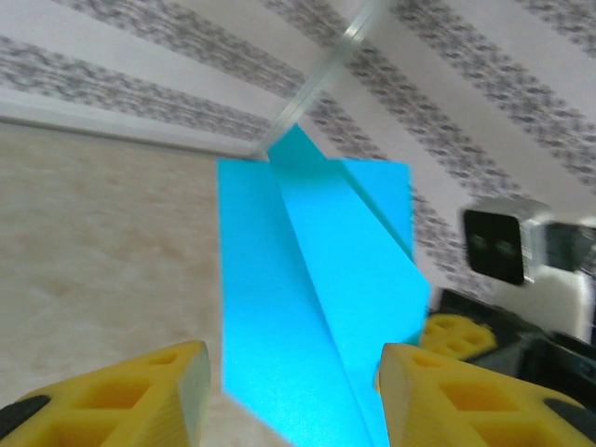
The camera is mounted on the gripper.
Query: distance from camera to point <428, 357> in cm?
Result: 8.2
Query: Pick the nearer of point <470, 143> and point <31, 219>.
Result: point <31, 219>
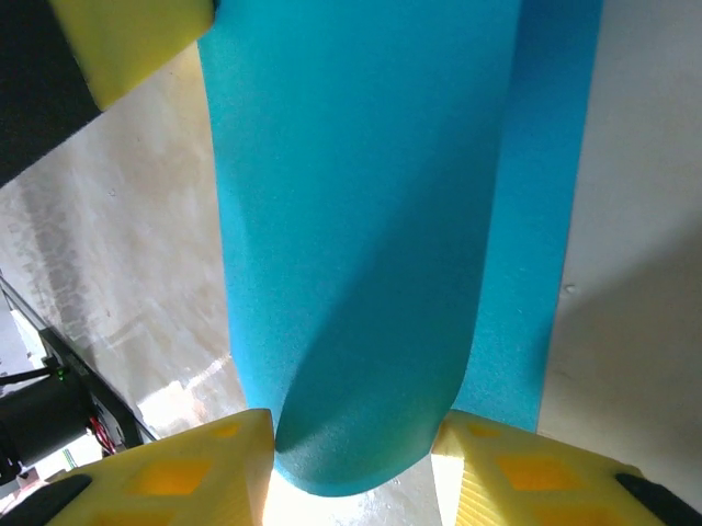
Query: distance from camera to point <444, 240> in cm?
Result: 8.2
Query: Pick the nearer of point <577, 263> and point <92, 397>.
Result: point <577, 263>
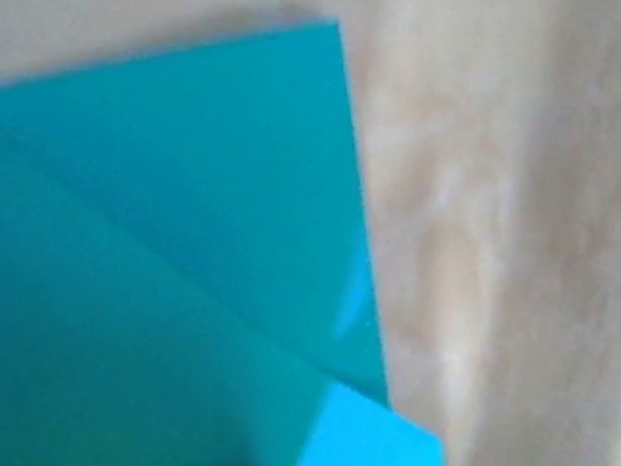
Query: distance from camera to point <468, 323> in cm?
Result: 13.7
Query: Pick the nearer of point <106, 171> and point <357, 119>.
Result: point <106, 171>
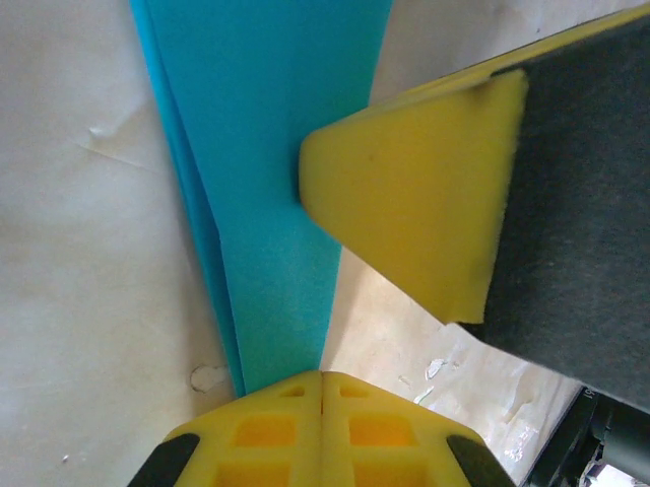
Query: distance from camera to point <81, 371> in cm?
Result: 6.0
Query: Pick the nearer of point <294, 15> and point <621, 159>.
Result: point <621, 159>
